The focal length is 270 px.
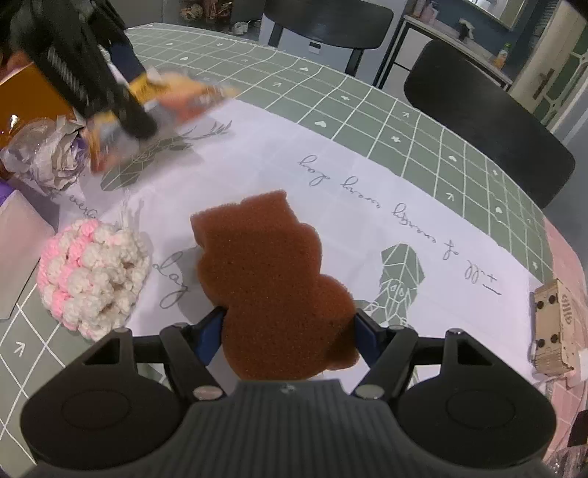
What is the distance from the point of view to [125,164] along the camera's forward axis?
0.24 metres

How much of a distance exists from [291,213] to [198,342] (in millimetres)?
83

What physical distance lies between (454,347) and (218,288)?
10.2cm

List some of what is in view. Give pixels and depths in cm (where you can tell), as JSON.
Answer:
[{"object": "cardboard block", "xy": [551, 327]}, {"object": "green checked tablecloth", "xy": [368, 110], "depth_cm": 36.2}, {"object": "orange box", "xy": [26, 99]}, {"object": "brown bear-shaped sponge", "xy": [272, 272], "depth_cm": 13.0}]

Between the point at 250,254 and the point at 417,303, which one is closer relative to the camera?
the point at 250,254

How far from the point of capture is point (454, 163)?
346 mm

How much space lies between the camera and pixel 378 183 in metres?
0.28

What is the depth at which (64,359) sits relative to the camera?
14.0 cm

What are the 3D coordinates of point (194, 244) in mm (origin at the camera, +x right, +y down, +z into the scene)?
(-75, -3, 209)

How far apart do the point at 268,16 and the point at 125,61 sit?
83.0 centimetres

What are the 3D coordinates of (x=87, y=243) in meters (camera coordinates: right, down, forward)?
(-0.134, -0.003, 0.148)

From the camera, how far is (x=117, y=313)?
0.16 meters

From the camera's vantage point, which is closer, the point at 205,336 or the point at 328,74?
the point at 205,336

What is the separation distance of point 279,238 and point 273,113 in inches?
9.45

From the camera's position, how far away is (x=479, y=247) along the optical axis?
0.889ft

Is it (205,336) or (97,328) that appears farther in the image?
(97,328)

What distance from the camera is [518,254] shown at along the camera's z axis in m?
0.28

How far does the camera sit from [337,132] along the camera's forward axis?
12.49 inches
